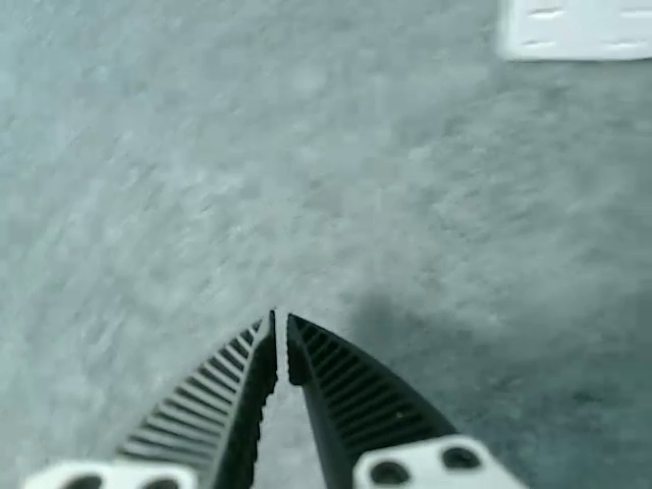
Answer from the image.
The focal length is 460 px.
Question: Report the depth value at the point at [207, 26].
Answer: 0.155 meters

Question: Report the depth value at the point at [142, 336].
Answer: 0.150 meters

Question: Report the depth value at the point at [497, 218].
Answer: 0.118 meters

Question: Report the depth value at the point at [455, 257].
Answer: 0.120 meters

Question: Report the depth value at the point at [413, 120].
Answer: 0.128 meters

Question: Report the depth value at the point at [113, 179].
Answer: 0.161 meters

